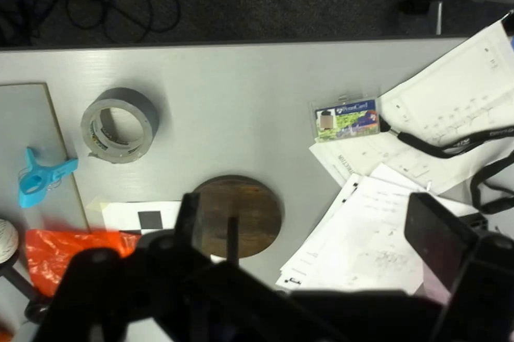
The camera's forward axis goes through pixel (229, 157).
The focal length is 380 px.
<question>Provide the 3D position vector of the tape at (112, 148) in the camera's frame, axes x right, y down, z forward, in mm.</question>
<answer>-173, -12, 572</answer>
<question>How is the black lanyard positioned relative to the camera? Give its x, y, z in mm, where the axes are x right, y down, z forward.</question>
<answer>367, -26, 569</answer>
